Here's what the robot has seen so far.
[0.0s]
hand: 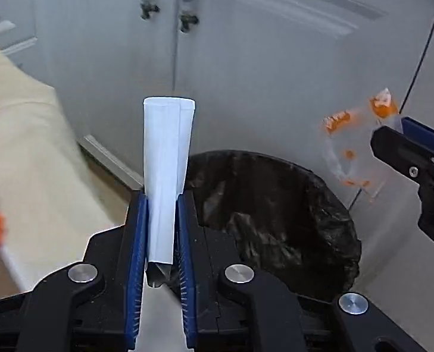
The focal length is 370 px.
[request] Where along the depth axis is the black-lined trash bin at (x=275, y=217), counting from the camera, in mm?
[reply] 522 mm
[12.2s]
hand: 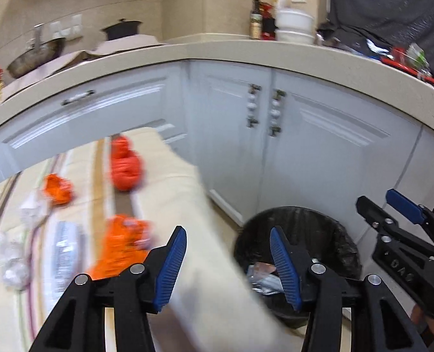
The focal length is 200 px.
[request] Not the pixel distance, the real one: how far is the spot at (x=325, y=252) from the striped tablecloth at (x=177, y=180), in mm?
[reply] 382 mm
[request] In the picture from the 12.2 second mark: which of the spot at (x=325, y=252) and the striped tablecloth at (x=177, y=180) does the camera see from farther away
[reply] the spot at (x=325, y=252)
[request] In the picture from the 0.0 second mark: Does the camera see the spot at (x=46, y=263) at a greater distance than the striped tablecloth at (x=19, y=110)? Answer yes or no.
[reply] no
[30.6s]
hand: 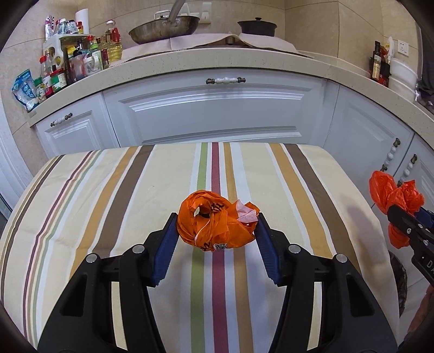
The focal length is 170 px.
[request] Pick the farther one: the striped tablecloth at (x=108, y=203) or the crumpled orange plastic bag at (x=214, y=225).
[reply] the striped tablecloth
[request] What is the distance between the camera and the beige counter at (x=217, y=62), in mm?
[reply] 392 mm
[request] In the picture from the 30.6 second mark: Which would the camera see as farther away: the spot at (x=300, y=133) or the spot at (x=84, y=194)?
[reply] the spot at (x=300, y=133)
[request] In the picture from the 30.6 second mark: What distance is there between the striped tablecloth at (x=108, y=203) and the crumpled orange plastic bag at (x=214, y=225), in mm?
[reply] 191 mm
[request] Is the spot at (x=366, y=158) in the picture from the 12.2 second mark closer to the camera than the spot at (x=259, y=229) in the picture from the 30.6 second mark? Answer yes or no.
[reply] no
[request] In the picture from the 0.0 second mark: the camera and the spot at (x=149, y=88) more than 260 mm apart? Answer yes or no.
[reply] yes
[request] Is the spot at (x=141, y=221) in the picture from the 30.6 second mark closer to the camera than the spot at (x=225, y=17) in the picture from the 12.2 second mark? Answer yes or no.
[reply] yes
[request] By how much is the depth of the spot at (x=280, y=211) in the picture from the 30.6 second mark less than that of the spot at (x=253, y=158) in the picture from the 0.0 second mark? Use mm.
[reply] 316 mm
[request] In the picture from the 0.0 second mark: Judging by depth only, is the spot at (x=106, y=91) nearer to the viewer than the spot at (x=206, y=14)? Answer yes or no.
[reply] no
